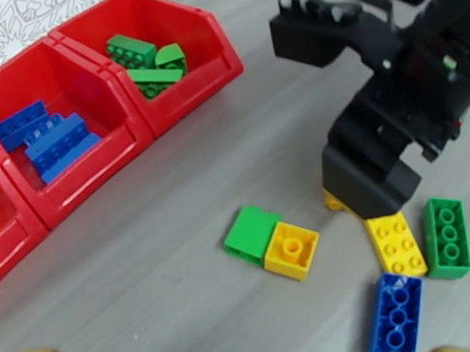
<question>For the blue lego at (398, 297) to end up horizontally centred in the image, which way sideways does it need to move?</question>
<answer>Left</answer>
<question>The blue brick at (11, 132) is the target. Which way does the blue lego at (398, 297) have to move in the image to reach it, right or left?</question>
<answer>Left</answer>
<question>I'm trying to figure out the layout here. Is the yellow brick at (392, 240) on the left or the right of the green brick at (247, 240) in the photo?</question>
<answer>Right</answer>
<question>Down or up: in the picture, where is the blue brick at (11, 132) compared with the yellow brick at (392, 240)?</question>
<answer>Up</answer>
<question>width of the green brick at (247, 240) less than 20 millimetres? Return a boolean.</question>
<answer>False</answer>
